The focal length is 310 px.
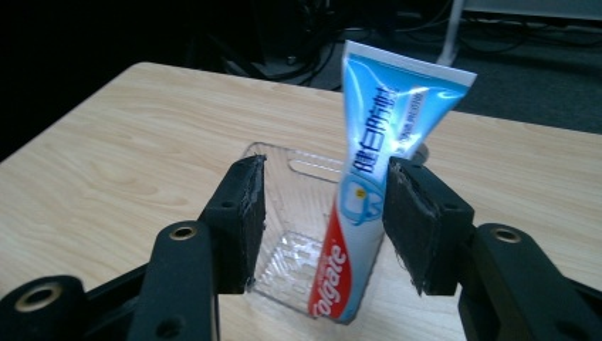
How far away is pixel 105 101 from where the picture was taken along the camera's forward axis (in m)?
0.528

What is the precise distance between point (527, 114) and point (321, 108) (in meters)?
1.162

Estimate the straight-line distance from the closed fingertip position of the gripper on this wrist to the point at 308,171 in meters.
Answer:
0.113

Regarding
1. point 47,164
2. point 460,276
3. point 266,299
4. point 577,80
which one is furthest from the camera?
point 577,80

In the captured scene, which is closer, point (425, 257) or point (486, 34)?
point (425, 257)

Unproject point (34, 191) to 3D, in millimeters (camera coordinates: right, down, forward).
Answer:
(-354, 26, 408)

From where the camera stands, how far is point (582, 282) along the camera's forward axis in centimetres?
23.7

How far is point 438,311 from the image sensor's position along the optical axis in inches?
9.40

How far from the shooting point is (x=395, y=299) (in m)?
0.250

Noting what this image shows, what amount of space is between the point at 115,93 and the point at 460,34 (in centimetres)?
169.6

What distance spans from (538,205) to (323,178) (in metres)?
0.213

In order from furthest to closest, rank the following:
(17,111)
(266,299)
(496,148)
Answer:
(17,111) > (496,148) > (266,299)

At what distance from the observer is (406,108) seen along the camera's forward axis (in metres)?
0.144

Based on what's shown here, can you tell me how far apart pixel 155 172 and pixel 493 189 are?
1.267 feet

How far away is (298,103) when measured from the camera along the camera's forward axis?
441mm

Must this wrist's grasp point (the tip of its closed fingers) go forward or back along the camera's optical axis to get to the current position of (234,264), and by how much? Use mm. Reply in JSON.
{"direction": "back", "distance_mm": 34}

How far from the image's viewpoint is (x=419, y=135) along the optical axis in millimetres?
144

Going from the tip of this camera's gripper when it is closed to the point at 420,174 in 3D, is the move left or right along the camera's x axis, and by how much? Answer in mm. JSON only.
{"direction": "right", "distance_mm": 28}

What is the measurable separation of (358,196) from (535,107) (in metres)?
1.415

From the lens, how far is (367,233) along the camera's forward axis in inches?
6.33

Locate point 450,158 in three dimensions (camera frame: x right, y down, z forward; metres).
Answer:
(0.164, -0.014, 0.333)

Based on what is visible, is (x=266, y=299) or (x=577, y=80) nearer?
(x=266, y=299)

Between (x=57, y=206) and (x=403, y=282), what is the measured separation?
1.358ft

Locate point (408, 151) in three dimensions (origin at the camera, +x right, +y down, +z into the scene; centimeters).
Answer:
(5.1, -0.9, 14.5)

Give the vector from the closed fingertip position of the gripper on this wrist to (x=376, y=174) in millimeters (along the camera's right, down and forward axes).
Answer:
(28, -7, 36)

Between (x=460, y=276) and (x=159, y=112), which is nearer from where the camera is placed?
(x=460, y=276)

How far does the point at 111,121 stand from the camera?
486 mm
